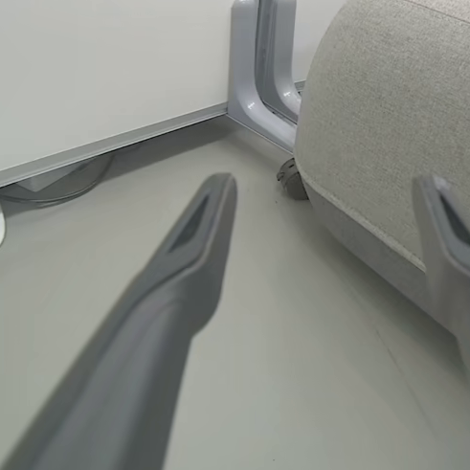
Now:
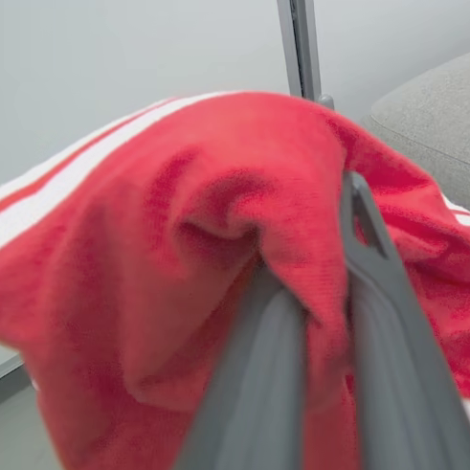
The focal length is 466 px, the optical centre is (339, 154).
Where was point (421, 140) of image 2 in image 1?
[454, 12]
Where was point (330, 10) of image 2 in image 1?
out of view
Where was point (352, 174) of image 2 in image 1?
moved
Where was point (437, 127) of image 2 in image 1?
out of view
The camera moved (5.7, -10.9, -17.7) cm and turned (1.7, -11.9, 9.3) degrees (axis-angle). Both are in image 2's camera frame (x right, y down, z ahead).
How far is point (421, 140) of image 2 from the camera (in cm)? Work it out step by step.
Match in image 1: (454, 12)
Lens distortion: small
With the camera's turn undone = (454, 12) rotated by (-1.7, 11.9, -9.3) degrees = (536, -8)
Shift in y = -8 - 140 = -148 px
Pixels from centre = -8 - 154 = -162 px
Depth = (focal length * move down - pixels from centre * move ahead) / shift = (466 * (-10.9) - (-162) * (-17.7)) / (-148) = (-5079.4 - 2867.4) / (-148) = -7946.8 / (-148) = 53.7 cm
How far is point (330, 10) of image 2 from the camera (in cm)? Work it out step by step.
Match in image 1: out of view, so can't triangulate
Depth by eye ≈ 81.8 cm
